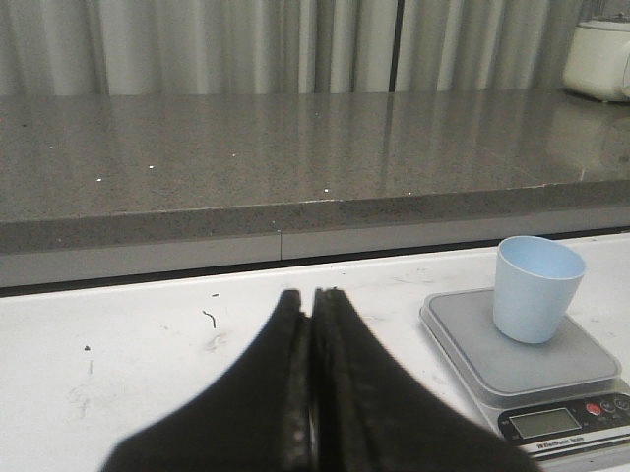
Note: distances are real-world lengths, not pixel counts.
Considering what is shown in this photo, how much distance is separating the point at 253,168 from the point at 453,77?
0.775m

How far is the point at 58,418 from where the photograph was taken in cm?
41.7

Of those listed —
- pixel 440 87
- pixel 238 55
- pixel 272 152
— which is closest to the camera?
pixel 272 152

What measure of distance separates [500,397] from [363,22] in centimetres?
96.5

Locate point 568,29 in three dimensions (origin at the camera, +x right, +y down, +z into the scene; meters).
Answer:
(0.652, -0.476, 1.256)

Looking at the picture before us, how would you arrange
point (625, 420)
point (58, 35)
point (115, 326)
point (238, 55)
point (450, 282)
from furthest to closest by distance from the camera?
point (238, 55) → point (58, 35) → point (450, 282) → point (115, 326) → point (625, 420)

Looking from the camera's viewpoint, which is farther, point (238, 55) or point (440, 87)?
point (440, 87)

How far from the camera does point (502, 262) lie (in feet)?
1.447

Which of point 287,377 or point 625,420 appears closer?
point 287,377

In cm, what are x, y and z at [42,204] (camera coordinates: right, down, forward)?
(-32.6, -1.2, 58.1)

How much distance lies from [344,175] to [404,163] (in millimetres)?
112

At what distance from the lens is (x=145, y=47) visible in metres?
1.075

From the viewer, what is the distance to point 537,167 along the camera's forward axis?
742mm

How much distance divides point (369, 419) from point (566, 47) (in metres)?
1.450

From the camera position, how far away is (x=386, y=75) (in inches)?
47.77

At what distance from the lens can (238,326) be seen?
533mm

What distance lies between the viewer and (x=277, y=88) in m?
1.188

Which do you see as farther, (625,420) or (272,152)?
(272,152)

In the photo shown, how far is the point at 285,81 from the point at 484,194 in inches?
26.83

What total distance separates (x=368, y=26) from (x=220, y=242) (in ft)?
2.521

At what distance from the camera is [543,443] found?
384 mm

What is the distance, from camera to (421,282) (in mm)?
620

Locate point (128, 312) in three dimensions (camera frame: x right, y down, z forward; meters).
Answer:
(-0.212, 0.111, 0.550)
